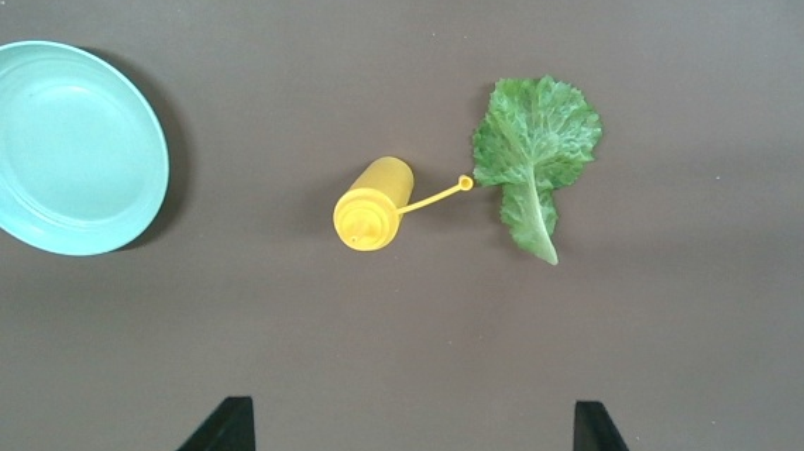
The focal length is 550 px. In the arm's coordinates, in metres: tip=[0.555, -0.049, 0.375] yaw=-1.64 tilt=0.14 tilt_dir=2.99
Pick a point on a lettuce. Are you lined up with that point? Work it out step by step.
Lettuce: at (538, 136)
Spot straight below the gripper: (441, 198)
Offset right in the image: about 0.087 m
Offset up in the image: about 0.044 m
Image right, in the arm's axes = (cos(yaw), sin(yaw)) = (cos(-1.64), sin(-1.64)) = (-0.069, -0.998)
Image up, in the arm's axes = (-sin(yaw), cos(yaw)) = (0.998, -0.069)
Move = offset right * image right + offset up * image up = 0.087 * (-0.069, -0.998) + 0.044 * (0.998, -0.069) = (0.038, -0.090) m
Target = tip + move = (0.555, -0.049) + (0.038, -0.090) = (0.593, -0.139) m
Distance to move = sqrt(0.038^2 + (-0.090)^2) = 0.098 m
Lined up (within 0.02 m)? 0.098 >= 0.02, so no
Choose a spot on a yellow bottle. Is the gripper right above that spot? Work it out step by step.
Yellow bottle: at (368, 212)
Spot straight below the gripper: (441, 198)
Offset right in the image: about -0.049 m
Offset up in the image: about 0.007 m, after correcting for the viewing angle (in raw pixels, the point is below the landing spot)
Image right, in the arm's axes = (cos(yaw), sin(yaw)) = (cos(-1.64), sin(-1.64)) = (-0.069, -0.998)
Image up, in the arm's axes = (-sin(yaw), cos(yaw)) = (0.998, -0.069)
Move = offset right * image right + offset up * image up = -0.049 * (-0.069, -0.998) + 0.007 * (0.998, -0.069) = (0.010, 0.048) m
Target = tip + move = (0.555, -0.049) + (0.010, 0.048) = (0.565, -0.001) m
Distance to move = sqrt(0.010^2 + 0.048^2) = 0.049 m
Lined up (within 0.02 m)? 0.049 >= 0.02, so no
